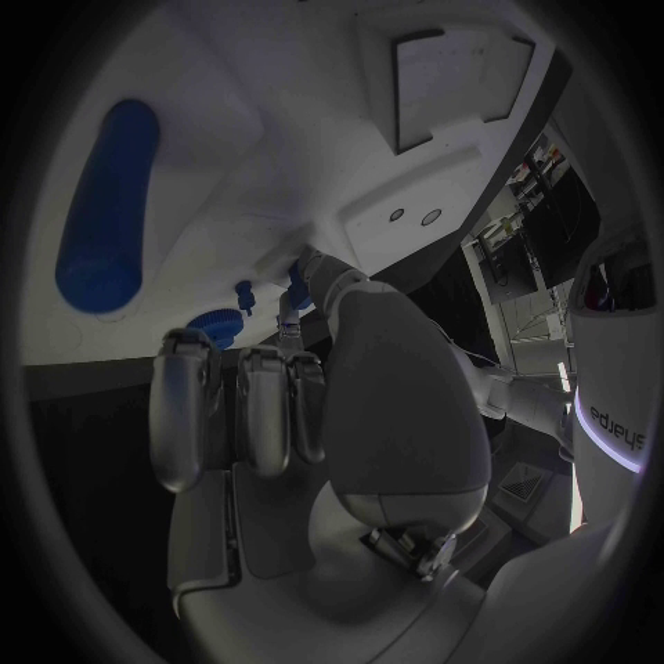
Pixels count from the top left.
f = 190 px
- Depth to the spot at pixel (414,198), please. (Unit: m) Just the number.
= 0.114
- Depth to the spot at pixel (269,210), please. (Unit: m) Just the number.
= 0.088
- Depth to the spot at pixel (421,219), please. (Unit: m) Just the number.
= 0.146
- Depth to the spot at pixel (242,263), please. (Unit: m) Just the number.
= 0.117
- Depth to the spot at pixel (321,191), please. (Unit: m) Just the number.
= 0.090
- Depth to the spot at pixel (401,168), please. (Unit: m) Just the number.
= 0.092
